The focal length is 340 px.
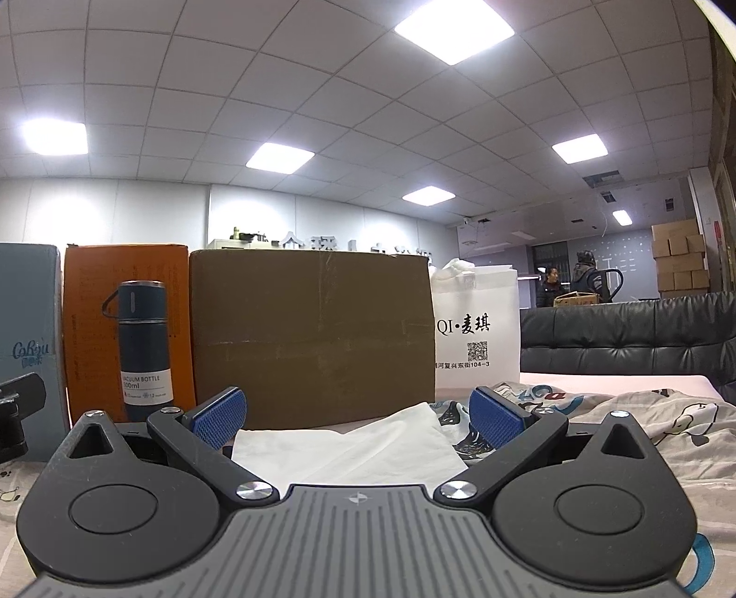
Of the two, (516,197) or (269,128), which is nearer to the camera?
(269,128)

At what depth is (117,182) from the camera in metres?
2.957

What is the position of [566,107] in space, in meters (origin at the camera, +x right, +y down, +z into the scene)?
(1.780, -1.707, 2.390)

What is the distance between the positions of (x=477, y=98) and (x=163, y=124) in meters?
2.702

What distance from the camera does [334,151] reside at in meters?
3.407

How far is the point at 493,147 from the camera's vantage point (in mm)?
3286

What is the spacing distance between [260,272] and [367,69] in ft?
7.760

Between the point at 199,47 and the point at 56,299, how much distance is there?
2.271 m

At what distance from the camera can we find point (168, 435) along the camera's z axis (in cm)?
6.9

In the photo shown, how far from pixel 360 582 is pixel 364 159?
391.7cm

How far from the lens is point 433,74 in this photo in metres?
2.228

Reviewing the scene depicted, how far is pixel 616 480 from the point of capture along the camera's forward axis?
1.96 inches

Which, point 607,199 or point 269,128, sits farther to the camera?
point 607,199

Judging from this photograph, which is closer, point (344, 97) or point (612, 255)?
point (344, 97)

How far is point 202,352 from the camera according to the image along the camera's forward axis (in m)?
0.456

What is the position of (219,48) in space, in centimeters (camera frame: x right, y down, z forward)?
(-97.3, -168.9, 173.0)

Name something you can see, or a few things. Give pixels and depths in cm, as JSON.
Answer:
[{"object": "white folded sheet", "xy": [358, 450], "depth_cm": 30.7}, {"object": "desk", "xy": [613, 385], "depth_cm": 55.8}, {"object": "brown cardboard box", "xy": [311, 336], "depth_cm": 53.2}]

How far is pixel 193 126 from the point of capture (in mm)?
2566
